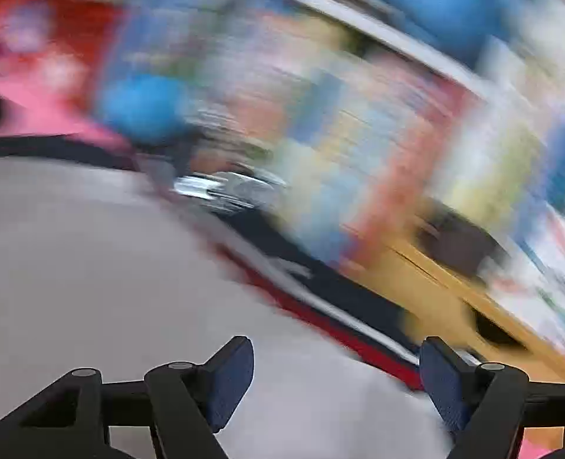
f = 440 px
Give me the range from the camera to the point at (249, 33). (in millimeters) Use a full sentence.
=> Looking through the camera, the point at (249, 33) is about 401 millimetres away.
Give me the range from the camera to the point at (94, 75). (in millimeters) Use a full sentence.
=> Looking through the camera, the point at (94, 75) is about 438 millimetres away.
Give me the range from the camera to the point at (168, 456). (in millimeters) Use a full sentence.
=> Looking through the camera, the point at (168, 456) is about 62 millimetres away.
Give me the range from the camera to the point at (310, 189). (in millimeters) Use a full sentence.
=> Looking through the camera, the point at (310, 189) is about 407 millimetres away.
